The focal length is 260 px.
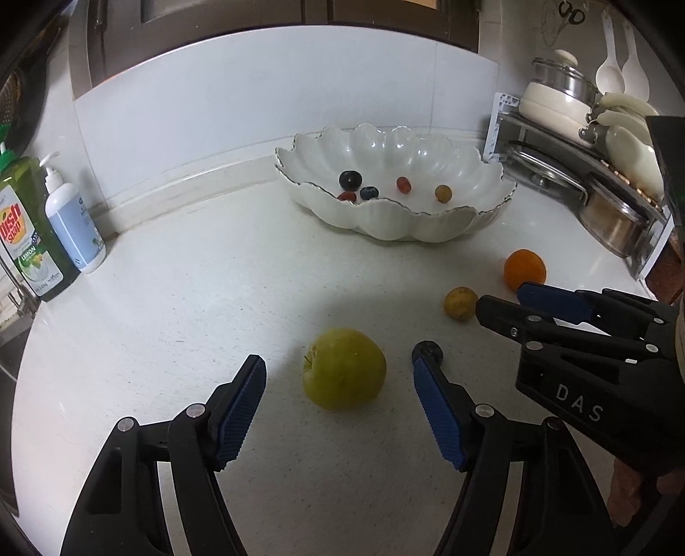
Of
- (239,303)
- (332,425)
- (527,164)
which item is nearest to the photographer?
(332,425)

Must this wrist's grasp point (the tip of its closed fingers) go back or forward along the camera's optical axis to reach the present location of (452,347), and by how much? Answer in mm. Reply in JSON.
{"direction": "forward", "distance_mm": 49}

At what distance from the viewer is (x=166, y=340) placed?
18.5cm

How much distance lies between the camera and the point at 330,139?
34.7 cm

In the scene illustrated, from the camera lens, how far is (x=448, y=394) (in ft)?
0.267

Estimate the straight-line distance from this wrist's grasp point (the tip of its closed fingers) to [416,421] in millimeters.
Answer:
69

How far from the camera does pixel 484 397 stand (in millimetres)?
150

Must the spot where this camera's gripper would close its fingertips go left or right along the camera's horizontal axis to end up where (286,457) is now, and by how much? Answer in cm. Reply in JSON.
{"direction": "left", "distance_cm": 3.1}

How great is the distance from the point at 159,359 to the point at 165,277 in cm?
10.4

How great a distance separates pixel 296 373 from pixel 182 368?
3.55 inches

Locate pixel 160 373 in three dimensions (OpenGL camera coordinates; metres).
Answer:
(-0.140, -0.065, -0.163)

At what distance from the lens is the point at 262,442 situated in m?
0.137

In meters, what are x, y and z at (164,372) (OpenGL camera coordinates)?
(-0.137, -0.065, -0.164)

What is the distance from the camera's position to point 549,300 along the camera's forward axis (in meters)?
0.125

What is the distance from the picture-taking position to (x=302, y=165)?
31.2cm

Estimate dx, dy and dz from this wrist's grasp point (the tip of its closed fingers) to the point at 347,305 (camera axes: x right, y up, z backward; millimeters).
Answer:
(7, 23, -79)

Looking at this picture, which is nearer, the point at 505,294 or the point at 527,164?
the point at 505,294

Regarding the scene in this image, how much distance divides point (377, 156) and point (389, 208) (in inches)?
9.35

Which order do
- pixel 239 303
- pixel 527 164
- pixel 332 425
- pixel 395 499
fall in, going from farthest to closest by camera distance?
pixel 527 164
pixel 239 303
pixel 332 425
pixel 395 499

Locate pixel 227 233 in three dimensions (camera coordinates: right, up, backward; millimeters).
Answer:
(-130, 66, -283)

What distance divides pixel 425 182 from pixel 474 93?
0.972 feet

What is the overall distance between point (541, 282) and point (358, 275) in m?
0.177

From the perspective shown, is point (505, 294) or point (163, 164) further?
point (163, 164)

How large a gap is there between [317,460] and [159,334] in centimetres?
16.7

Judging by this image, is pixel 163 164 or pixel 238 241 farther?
pixel 163 164

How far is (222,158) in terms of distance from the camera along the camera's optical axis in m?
0.331

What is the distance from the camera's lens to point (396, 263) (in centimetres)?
24.2
